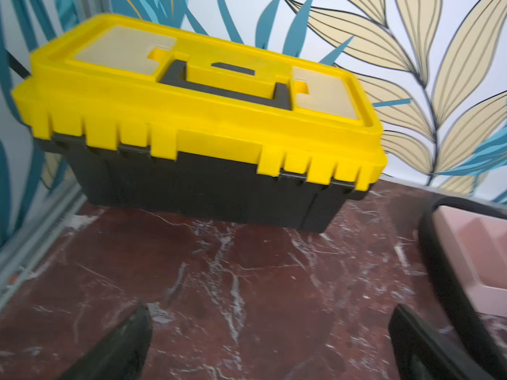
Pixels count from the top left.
Q1. How long is the yellow-and-black toolbox near column 199, row 122 please? Reply in plain English.
A1. Measured end to end, the yellow-and-black toolbox near column 199, row 122 is approximately 34.5 centimetres.

